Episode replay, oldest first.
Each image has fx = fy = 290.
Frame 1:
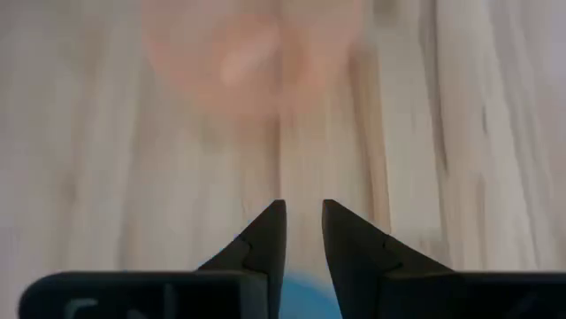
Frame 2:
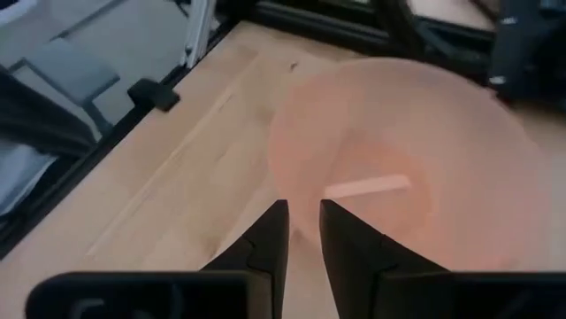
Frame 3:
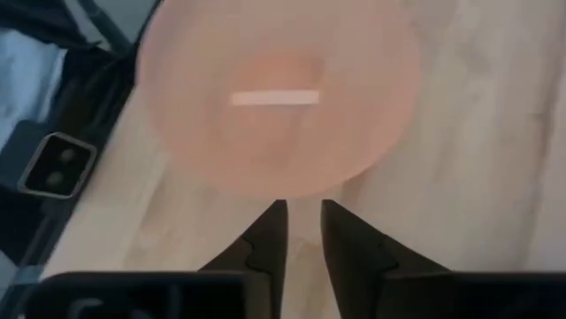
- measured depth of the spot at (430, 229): 210 millimeters
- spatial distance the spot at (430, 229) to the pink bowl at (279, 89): 160 millimeters
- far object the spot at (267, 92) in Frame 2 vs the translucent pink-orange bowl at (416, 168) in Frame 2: The spot at (267, 92) in Frame 2
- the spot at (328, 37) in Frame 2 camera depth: 357 millimeters
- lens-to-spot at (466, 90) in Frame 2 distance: 222 millimeters
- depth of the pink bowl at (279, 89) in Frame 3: 241 millimeters
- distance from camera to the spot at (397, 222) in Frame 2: 230 millimeters
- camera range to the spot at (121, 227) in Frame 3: 219 millimeters
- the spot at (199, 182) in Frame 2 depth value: 258 millimeters
